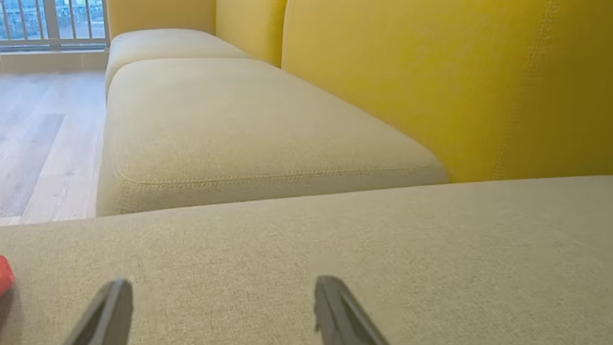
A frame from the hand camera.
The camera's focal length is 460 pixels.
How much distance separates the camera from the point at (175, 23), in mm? 2791 millimeters.
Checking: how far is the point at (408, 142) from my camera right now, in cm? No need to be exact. 87 centimeters.
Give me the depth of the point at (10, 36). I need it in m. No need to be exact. 3.46 meters.
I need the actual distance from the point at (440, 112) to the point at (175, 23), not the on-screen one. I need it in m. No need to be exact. 2.27 meters.
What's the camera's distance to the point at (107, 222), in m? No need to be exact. 0.43 meters.
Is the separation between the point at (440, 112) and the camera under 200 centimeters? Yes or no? Yes.
